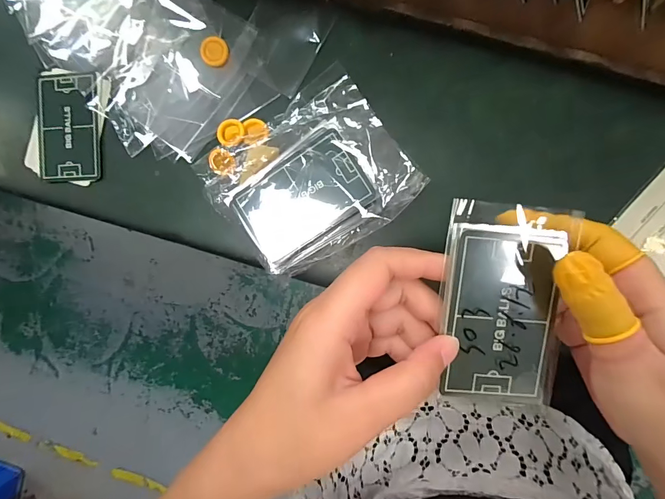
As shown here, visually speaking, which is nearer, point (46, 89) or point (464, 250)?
point (464, 250)

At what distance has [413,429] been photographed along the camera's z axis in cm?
33.7

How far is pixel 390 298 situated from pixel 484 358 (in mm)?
56

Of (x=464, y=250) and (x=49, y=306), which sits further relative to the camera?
(x=49, y=306)

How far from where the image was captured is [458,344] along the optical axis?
18.0 centimetres

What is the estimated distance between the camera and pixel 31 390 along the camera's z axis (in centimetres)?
121.2

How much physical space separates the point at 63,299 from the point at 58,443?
0.476 m

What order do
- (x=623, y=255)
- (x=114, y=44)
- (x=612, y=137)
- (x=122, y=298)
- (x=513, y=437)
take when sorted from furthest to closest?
1. (x=122, y=298)
2. (x=513, y=437)
3. (x=114, y=44)
4. (x=612, y=137)
5. (x=623, y=255)

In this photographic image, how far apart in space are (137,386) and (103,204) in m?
1.046

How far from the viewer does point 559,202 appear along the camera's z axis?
9.56 inches

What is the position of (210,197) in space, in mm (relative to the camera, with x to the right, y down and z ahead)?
(-87, -37, 261)

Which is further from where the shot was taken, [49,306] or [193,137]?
[49,306]

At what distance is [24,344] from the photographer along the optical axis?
119.0 centimetres

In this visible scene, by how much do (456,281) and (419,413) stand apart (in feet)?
0.741

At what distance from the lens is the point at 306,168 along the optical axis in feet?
0.786

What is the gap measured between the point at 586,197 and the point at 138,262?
1.186m

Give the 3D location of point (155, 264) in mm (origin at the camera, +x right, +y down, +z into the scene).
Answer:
(-554, 47, 1149)

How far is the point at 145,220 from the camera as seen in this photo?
0.293 m

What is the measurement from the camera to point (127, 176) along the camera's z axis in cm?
28.8

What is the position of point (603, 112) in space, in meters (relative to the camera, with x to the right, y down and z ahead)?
(0.177, -0.089, 0.239)

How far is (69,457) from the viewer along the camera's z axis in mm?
1176

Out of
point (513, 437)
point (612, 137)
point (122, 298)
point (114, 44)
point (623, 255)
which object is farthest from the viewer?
point (122, 298)

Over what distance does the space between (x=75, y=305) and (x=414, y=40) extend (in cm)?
129.4
